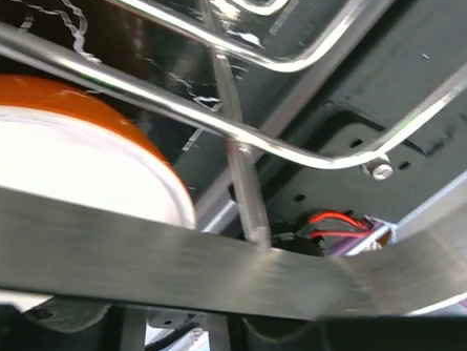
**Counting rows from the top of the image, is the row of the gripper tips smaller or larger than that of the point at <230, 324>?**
smaller

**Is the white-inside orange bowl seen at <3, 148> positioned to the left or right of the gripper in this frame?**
left

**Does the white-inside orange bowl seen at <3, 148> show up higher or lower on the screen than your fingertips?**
higher

